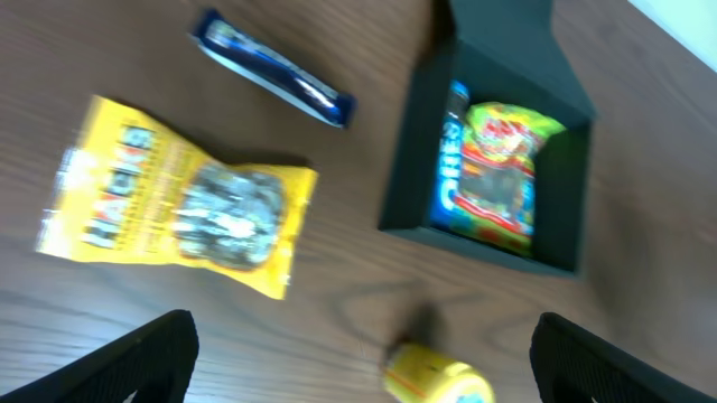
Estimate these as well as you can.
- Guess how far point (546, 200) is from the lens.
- about 41.9 cm
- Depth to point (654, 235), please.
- about 57.5 cm
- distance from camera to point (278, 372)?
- about 31.0 cm
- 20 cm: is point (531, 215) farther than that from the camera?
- yep
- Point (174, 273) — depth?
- about 28.3 cm
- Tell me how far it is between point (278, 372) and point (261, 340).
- about 3.1 cm
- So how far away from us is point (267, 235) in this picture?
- about 28.7 cm
